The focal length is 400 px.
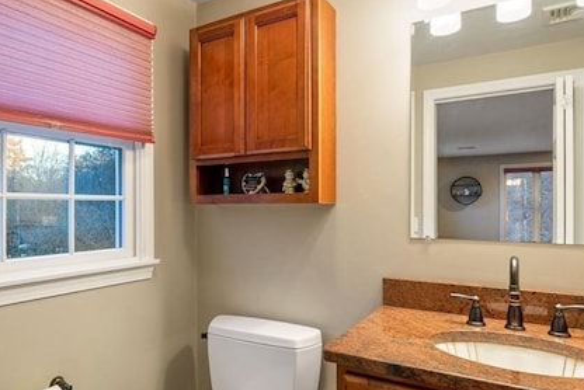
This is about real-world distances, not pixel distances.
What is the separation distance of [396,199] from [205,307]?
1.12 meters

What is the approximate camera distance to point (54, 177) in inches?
59.3

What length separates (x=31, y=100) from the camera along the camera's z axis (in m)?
1.32

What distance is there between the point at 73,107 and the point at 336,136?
1040 mm

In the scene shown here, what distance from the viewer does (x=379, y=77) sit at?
1668 millimetres

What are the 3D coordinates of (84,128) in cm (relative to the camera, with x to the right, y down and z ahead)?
(-79, -25, 149)

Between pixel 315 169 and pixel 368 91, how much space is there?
1.28ft

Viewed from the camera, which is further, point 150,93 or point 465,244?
point 150,93

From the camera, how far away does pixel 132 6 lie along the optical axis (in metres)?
1.77

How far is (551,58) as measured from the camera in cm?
143

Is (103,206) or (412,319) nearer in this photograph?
(412,319)

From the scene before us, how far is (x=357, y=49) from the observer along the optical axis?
1.72m

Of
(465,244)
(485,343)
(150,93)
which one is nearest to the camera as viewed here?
(485,343)

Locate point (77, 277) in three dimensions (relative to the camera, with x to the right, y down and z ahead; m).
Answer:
(-0.83, 0.32, 1.48)

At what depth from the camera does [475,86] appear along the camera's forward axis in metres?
1.55

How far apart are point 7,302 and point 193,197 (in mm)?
842

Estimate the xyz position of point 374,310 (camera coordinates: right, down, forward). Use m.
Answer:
(0.32, 0.46, 1.62)

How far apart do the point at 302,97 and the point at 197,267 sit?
3.46 ft

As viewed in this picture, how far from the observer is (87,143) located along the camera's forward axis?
1637mm

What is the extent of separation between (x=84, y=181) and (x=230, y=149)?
0.63 m

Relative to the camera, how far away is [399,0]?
165cm

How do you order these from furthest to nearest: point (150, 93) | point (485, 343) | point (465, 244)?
point (150, 93), point (465, 244), point (485, 343)

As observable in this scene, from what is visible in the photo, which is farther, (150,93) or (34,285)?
(150,93)
